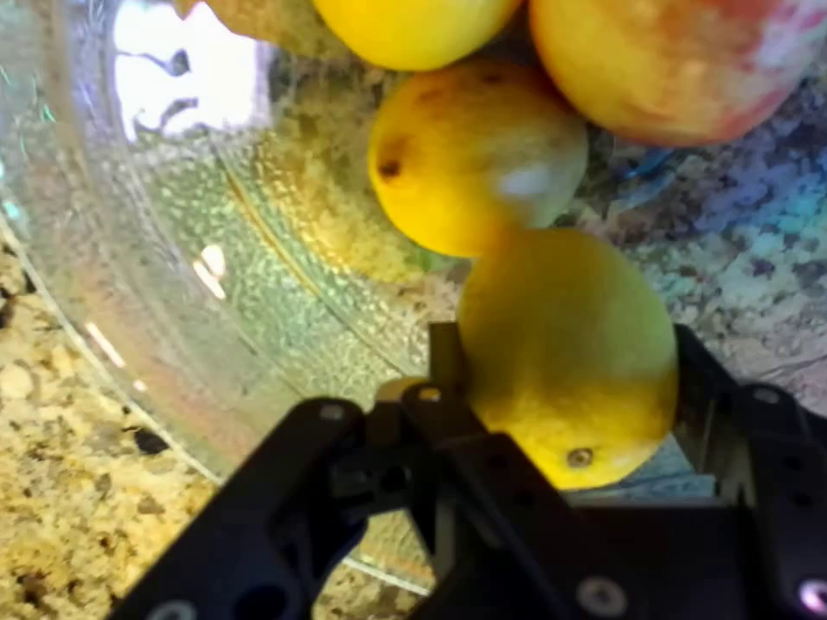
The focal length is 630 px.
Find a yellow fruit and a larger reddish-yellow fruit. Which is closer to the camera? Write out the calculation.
Yellow fruit: pixel (458, 172), depth ~ 16.5 cm
Larger reddish-yellow fruit: pixel (675, 59), depth ~ 13.6 cm
Comparison: 13.6 < 16.5
Closer to the camera: larger reddish-yellow fruit
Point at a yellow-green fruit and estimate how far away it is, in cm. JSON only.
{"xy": [581, 430], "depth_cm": 13.8}
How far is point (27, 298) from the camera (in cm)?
27.3
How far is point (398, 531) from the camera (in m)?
0.189
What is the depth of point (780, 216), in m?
0.225
